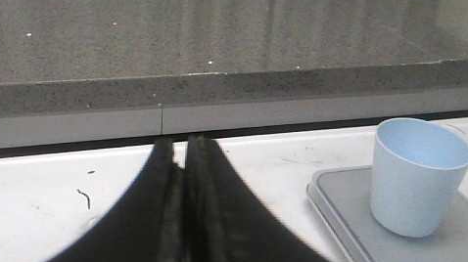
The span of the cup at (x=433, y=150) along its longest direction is 102 mm.
